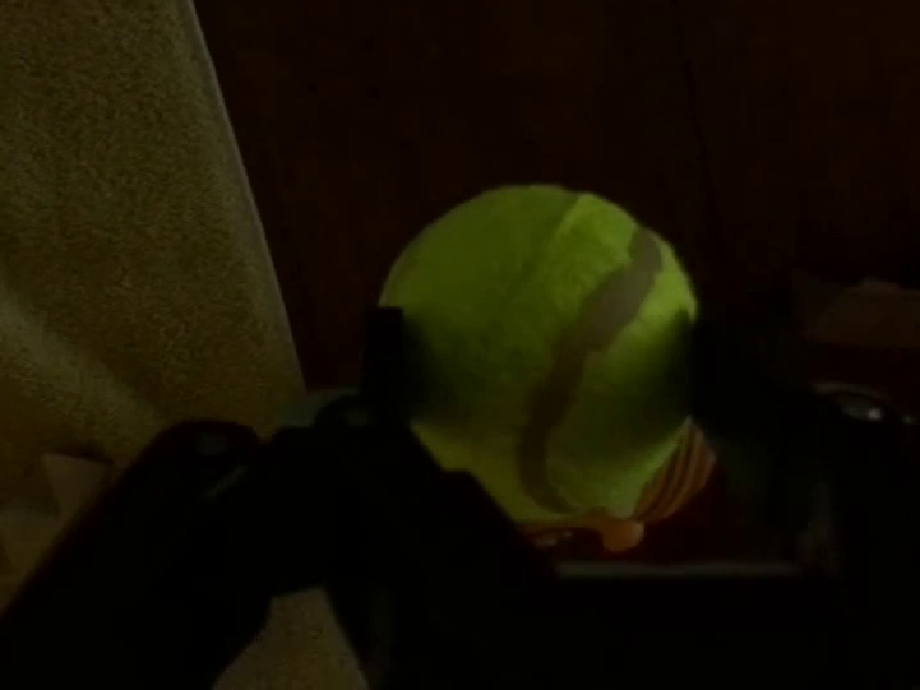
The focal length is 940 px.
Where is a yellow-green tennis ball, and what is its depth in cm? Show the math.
Position in the image: (535, 286)
Edge pixels: (410, 245), (675, 444)
Apparent size = sqrt((675 - 410)^2 + (444 - 245)^2) = 331 px
True size: about 6.1 cm
Distance from the camera = focal length * true size / apparent size = 940 * 6.1 / 331 = 17.3 cm
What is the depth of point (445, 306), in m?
0.17
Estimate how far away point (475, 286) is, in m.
0.17
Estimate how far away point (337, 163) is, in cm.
34.1
